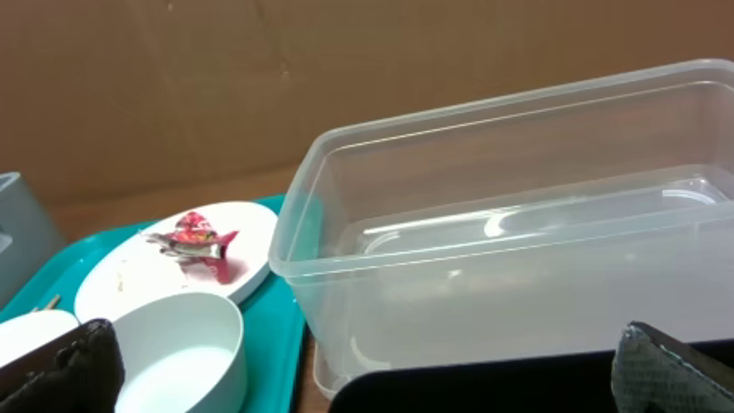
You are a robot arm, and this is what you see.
how much to nudge the hand left or right for the plate seen at (x=105, y=298)
Give it in inches.
Answer:
left by 9.0
gripper to the white bowl seen at (x=180, y=334): go left or go right?
Answer:
left
how far is the plate seen at (x=105, y=298) in front of gripper along the direction its pointing
Give it in inches. Just the number.
Answer:
11.2
Given the gripper's current pointing direction, how far ahead of the fingertips is the white bowl seen at (x=180, y=334), in inches? Just the number.
Answer:
8.3
